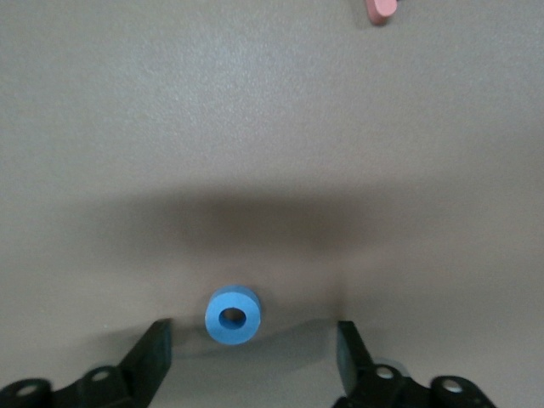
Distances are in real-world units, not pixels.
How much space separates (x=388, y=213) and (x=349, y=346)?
60mm

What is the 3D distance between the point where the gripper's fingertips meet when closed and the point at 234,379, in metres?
0.023

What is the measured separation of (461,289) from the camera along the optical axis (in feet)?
0.515

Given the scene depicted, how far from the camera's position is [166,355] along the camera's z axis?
0.146 m

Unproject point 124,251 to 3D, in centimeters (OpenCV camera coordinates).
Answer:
(-6.5, 1.9, 14.2)

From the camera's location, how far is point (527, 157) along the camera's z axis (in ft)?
0.491

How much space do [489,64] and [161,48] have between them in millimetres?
140

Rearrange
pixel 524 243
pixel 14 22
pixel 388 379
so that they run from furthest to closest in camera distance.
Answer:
pixel 524 243
pixel 14 22
pixel 388 379

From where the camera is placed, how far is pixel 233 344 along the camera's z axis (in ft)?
0.499

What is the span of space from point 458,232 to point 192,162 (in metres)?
0.125

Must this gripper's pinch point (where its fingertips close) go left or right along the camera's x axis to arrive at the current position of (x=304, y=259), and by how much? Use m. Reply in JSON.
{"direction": "right", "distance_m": 0.024}

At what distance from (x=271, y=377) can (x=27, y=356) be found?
4.33 inches

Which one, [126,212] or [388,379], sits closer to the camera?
[388,379]

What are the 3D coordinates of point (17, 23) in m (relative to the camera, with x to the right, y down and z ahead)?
(-0.099, -0.071, 0.126)

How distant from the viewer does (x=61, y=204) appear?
0.450 ft

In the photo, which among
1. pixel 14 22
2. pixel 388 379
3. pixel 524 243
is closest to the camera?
pixel 388 379

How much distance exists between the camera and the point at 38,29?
127 millimetres

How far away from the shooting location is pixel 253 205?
14.3 centimetres

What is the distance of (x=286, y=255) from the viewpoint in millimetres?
148

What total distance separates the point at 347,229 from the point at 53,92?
135 mm

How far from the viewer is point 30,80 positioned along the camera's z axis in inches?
5.10

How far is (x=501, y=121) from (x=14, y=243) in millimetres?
219

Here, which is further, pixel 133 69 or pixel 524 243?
pixel 524 243

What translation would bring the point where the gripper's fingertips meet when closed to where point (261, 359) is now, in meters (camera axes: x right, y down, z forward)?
(0.004, 0.009, -0.010)

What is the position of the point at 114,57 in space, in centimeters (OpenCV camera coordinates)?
(-6.4, -6.0, 13.1)

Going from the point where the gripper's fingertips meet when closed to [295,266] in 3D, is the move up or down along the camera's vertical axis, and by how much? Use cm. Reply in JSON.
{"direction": "up", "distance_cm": 3.6}

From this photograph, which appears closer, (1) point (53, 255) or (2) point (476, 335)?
(1) point (53, 255)
